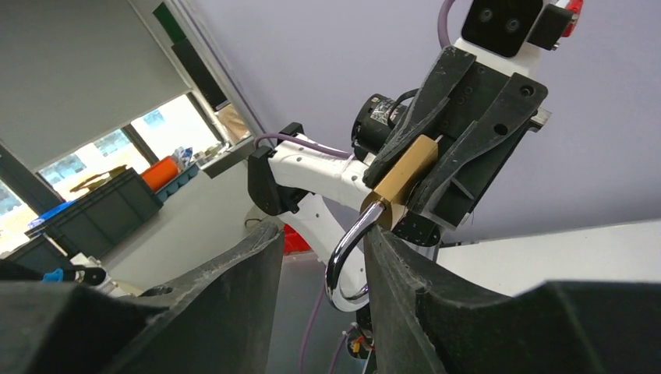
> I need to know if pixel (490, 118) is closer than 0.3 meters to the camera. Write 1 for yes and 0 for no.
1
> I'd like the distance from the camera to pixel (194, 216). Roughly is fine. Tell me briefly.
From the viewpoint of this photo, pixel (194, 216) is 2.6 meters away.
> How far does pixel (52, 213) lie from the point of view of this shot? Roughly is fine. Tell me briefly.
The distance between the lens and pixel (52, 213) is 1.9 meters.
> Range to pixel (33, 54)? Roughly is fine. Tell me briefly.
The estimated depth of pixel (33, 54) from the camera is 2.2 meters.
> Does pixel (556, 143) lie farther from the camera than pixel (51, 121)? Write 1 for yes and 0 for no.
0
